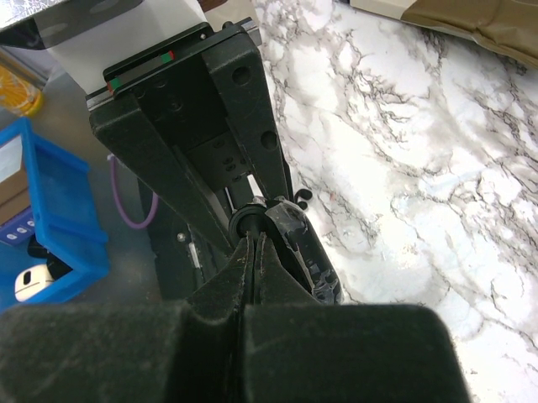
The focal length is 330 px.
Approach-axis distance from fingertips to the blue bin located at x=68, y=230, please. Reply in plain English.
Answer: Estimated 6.3 in.
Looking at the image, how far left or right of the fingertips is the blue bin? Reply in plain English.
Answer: Best guess: 9.7 in to the left.
